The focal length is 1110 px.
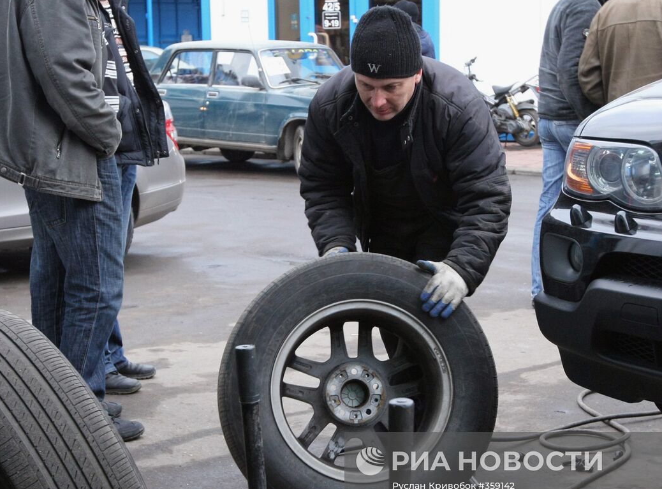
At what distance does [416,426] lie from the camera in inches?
142

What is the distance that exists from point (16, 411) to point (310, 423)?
1206 mm

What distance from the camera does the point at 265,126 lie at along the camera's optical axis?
1324 cm

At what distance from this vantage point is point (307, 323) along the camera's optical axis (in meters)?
3.37

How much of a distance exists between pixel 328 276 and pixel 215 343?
8.44ft

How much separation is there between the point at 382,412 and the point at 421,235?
0.76 m

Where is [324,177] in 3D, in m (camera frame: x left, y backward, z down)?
(0.02, -3.92, -0.24)

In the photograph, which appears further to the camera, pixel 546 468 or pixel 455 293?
pixel 546 468

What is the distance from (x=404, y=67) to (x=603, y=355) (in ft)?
3.55

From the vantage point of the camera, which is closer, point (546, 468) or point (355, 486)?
point (355, 486)

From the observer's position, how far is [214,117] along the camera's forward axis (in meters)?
13.7

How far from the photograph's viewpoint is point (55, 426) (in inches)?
96.3

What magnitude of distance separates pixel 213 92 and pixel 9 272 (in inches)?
248

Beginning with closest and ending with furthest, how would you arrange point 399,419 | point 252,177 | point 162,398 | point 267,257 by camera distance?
point 399,419, point 162,398, point 267,257, point 252,177

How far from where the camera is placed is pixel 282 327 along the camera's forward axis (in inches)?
131

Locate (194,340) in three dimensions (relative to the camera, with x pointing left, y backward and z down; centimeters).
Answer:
(72, -587, 51)

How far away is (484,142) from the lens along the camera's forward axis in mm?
3623

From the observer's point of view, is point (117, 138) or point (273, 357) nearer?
point (273, 357)

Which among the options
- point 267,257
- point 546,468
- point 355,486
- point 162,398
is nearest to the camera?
point 355,486

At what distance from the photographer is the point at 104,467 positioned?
246 cm

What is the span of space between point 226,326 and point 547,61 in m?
2.38

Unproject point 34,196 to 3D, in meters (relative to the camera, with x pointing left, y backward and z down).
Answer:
(1.07, -4.04, -0.17)

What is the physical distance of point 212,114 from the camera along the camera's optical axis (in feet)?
45.0
